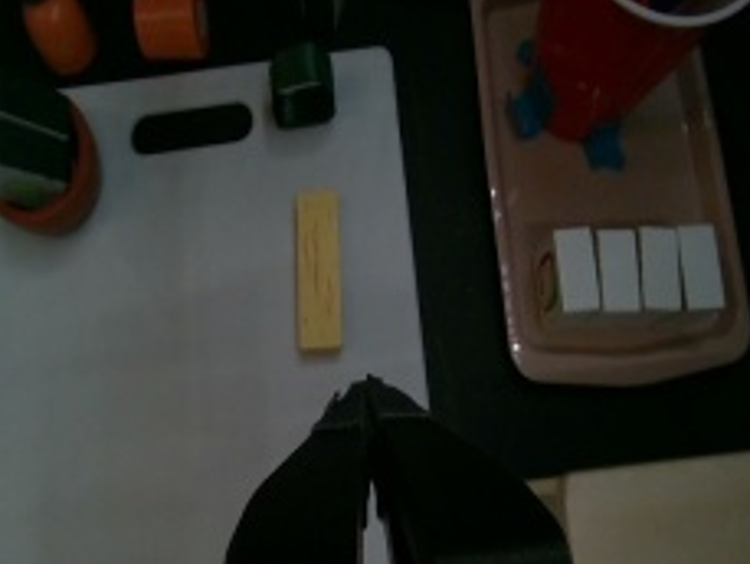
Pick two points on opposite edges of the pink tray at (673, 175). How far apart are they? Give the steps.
Physical size ≈ 15.1 cm
Edge pixels: (492, 185), (719, 155)
Size in pixels = √((719 - 492)² + (185 - 155)²) = 229 px
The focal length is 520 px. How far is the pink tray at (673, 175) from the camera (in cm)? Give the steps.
Depth = focal length × physical size / size in pixels = 520 × 15.1 / 229 = 34.3 cm
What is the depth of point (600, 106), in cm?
30.1
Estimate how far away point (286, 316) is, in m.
0.326
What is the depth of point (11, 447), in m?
0.309
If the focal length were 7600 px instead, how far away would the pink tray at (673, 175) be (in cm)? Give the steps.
Depth = focal length × physical size / size in pixels = 7600 × 15.1 / 229 = 501.1 cm
